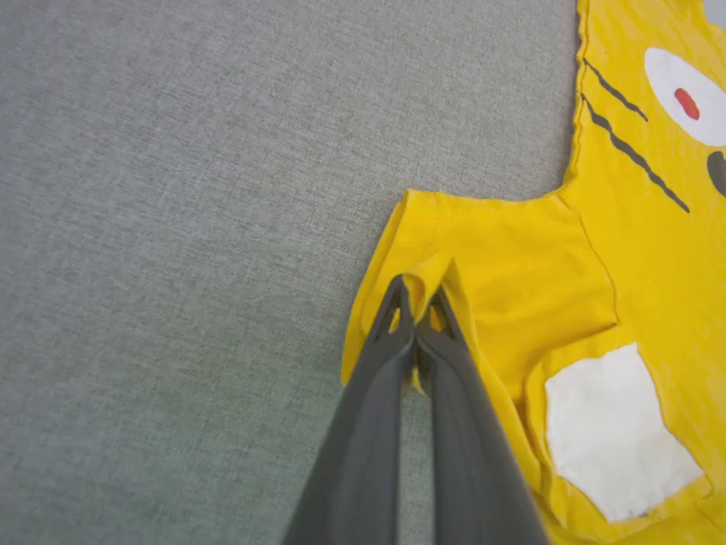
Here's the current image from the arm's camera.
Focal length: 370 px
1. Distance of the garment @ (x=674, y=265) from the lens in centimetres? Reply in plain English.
It's about 16.3 cm away.
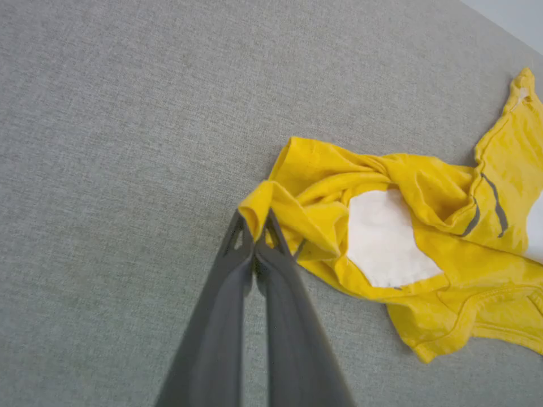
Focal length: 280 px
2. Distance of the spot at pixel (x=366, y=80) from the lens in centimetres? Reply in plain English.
It's about 21.0 cm away.
